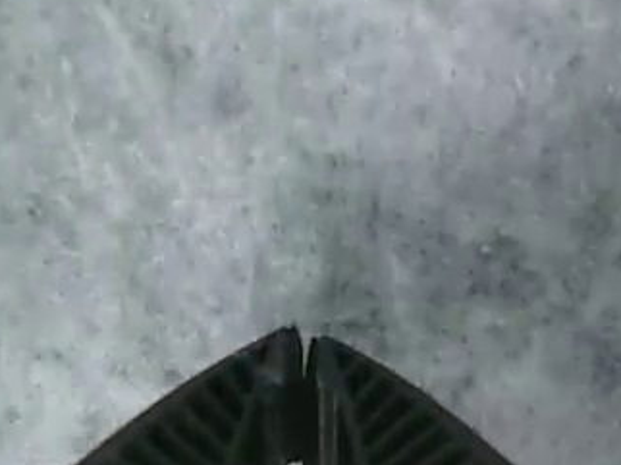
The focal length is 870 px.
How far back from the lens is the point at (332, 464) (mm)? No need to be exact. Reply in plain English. I'd estimate 114 mm.
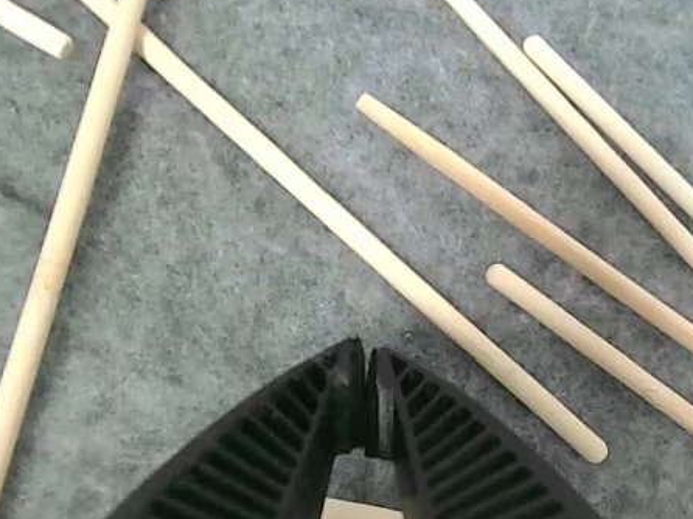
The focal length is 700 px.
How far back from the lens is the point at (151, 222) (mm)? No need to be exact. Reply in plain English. I'd estimate 158 mm.
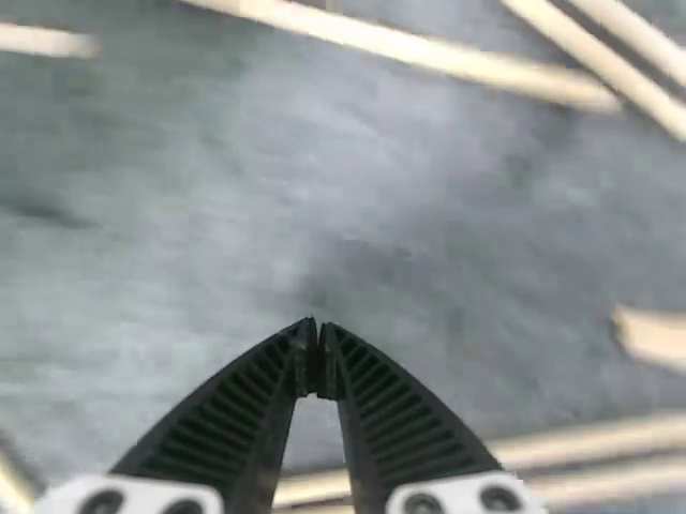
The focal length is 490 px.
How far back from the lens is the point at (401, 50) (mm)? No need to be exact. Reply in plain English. I'd estimate 117 mm.
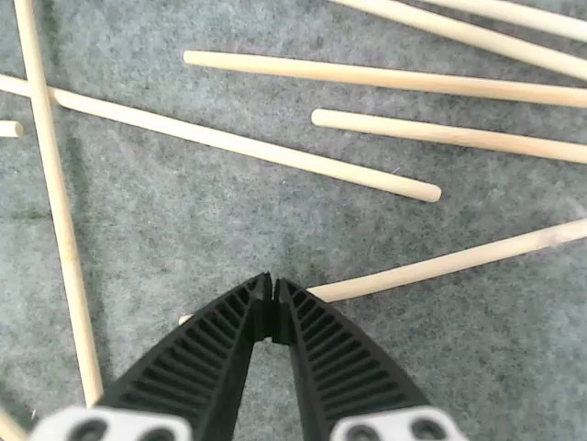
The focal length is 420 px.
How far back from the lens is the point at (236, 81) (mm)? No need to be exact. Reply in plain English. I'd estimate 147 mm.
